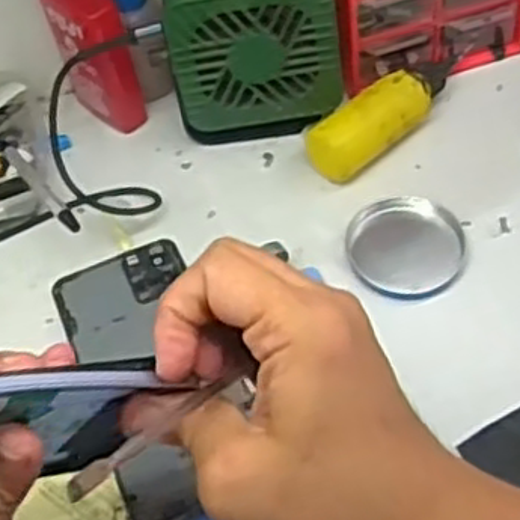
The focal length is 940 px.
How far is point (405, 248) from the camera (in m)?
0.516
